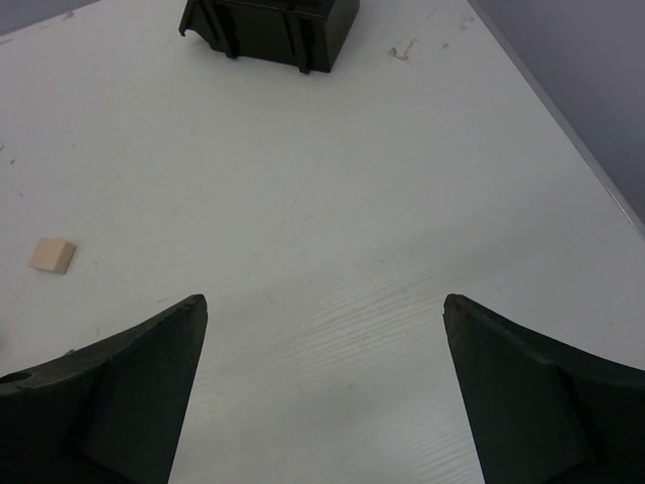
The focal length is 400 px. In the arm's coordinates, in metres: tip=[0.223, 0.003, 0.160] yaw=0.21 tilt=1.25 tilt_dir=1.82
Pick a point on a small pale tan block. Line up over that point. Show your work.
Small pale tan block: at (52, 254)
Spot straight below the gripper: (356, 351)
Offset right in the image ≈ -0.275 m
Offset up in the image ≈ 0.089 m
Image right, in the arm's axes = (cos(yaw), sin(yaw)) = (cos(0.21), sin(0.21)) = (0.978, 0.208)
Image up, in the arm's axes = (-sin(yaw), cos(yaw)) = (-0.208, 0.978)
Move = offset right × image right + offset up × image up = -0.275 × (0.978, 0.208) + 0.089 × (-0.208, 0.978) = (-0.287, 0.030) m
New position = tip + move = (0.223, 0.003) + (-0.287, 0.030) = (-0.064, 0.033) m
Length of the move = √((-0.287)² + 0.030²) = 0.289 m
Lined up before moving (within 0.02 m)? 0.289 ≥ 0.02, so no
